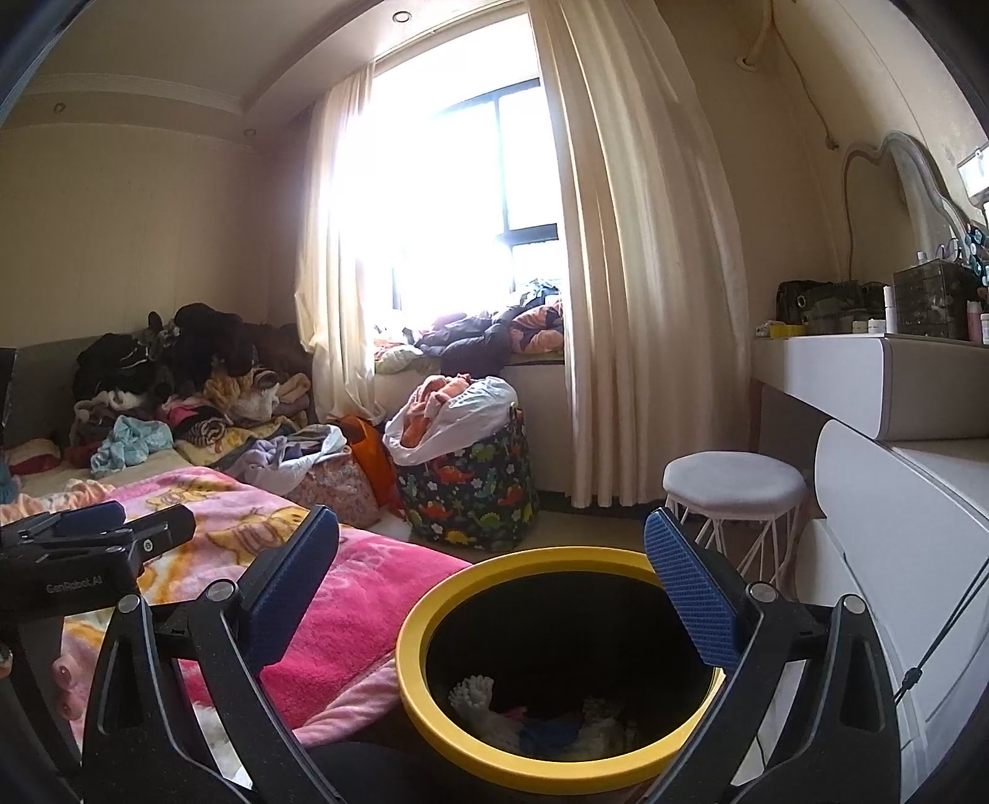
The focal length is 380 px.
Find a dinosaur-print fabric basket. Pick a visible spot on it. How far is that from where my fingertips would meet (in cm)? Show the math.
Where the fingertips would meet: pixel (495, 510), depth ≈ 12.9 cm
Dinosaur-print fabric basket: pixel (475, 495), depth ≈ 125.8 cm
Ahead = object depth - fingertip depth = 125.8 - 12.9 = 112.9 cm
Right of the fingertips ≈ -5.6 cm
Down from the fingertips ≈ 26.7 cm
Straight-line distance = √(ahead² + right² + down²) = √(112.9² + (-5.6)² + 26.7²) = 116.1 cm
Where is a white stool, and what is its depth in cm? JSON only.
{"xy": [750, 487], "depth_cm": 63.6}
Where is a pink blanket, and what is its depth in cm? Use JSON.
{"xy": [334, 682], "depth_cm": 22.6}
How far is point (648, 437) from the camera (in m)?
1.280
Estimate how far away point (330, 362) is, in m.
1.844
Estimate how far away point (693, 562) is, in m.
0.084
